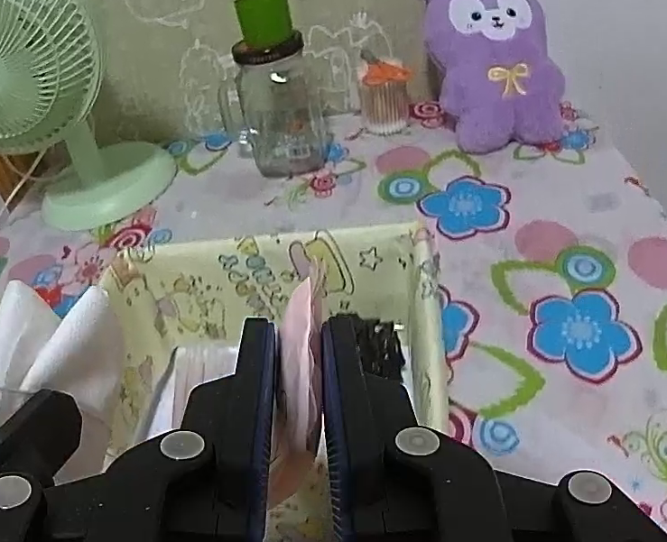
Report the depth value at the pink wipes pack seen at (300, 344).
Around 113 millimeters.
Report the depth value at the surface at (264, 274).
Around 338 millimeters.
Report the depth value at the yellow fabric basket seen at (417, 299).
Around 280 millimeters.
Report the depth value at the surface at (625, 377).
Around 318 millimeters.
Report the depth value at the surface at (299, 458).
Around 115 millimeters.
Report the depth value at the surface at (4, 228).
Around 592 millimeters.
